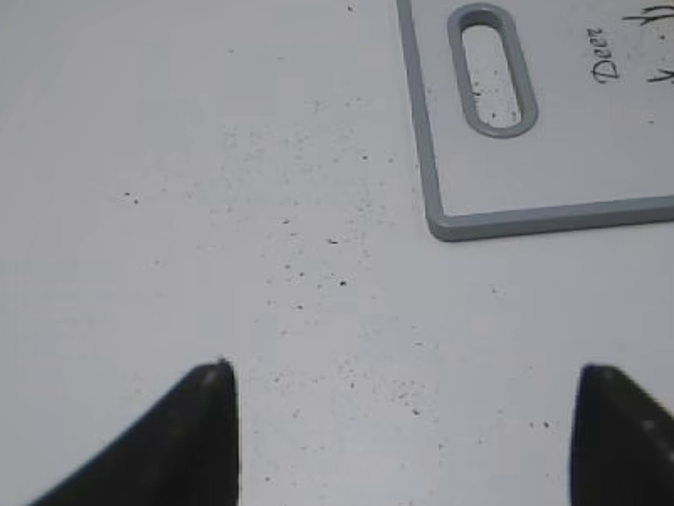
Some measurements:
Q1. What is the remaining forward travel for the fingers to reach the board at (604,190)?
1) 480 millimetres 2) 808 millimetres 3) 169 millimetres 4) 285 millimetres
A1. 4) 285 millimetres

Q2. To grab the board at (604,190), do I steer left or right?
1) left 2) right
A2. 2) right

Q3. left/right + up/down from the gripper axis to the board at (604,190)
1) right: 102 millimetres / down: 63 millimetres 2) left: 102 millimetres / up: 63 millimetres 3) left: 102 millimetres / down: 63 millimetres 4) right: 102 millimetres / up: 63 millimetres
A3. 1) right: 102 millimetres / down: 63 millimetres

